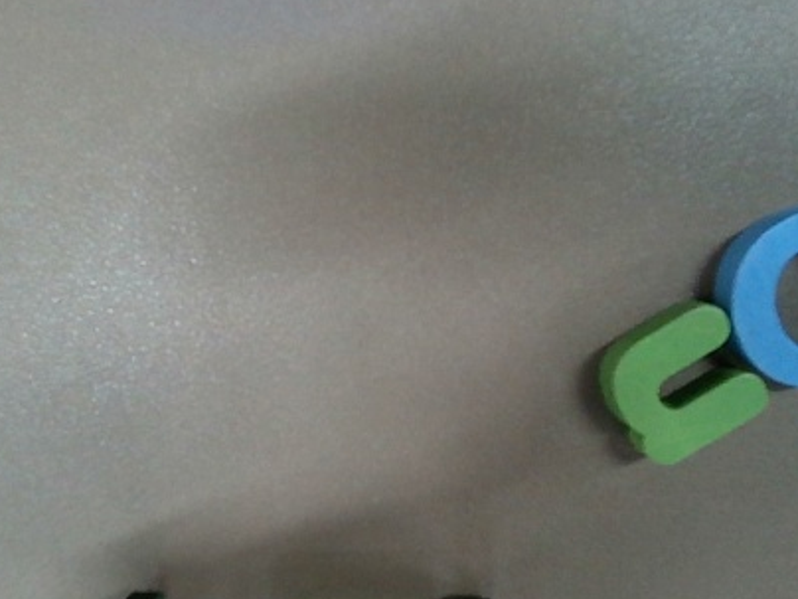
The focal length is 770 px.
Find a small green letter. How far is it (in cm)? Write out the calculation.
Pixel: (670, 426)
Endpoints: (645, 322), (713, 440)
Size in pixels = sqrt((713 - 645)^2 + (440 - 322)^2) = 136 px
Real size: about 2.5 cm
Distance from the camera = focal length * real size / size in pixels = 770 * 2.5 / 136 = 14.2 cm
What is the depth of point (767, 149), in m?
0.135
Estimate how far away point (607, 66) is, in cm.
13.4
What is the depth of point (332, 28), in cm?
13.4
